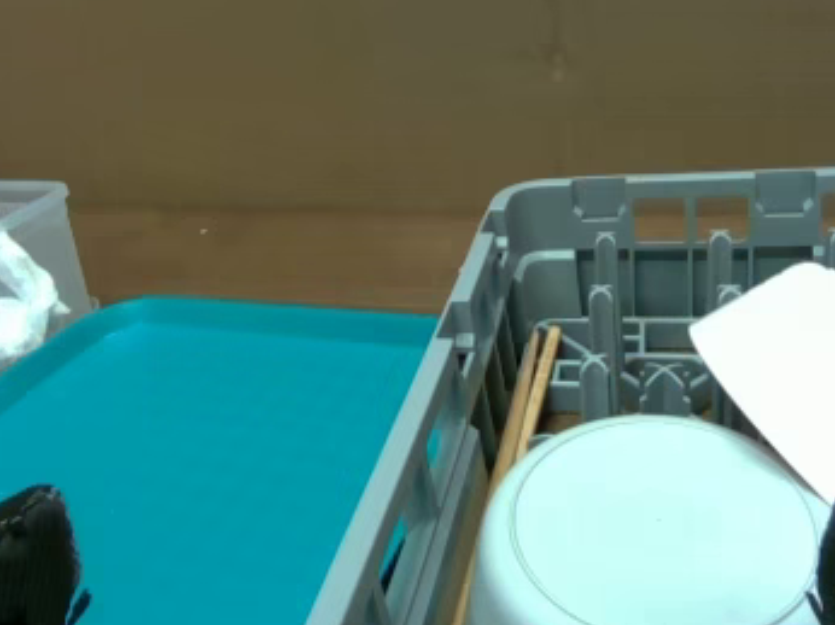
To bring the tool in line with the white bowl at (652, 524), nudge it right.
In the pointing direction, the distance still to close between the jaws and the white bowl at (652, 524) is 8.7 centimeters.
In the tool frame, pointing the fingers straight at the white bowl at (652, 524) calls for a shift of 5.5 centimeters right and 8.4 centimeters down.
